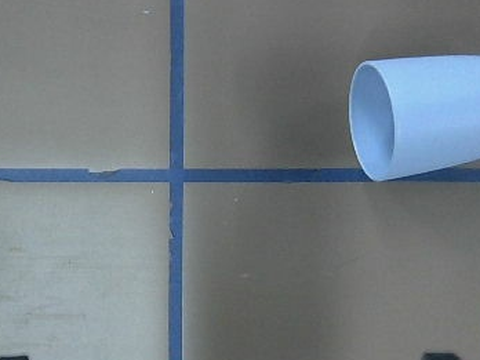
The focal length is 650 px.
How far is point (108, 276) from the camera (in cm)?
47.1
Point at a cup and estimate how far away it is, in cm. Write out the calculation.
Position in the image: (422, 112)
Edges: (443, 57), (455, 165)
Span in pixels = sqrt((455 - 443)^2 + (165 - 57)^2) = 109 px
Actual span: about 6.7 cm
Depth = focal length * actual span / span in pixels = 650 * 6.7 / 109 = 40.0 cm
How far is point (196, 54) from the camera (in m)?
0.451
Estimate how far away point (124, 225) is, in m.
0.466
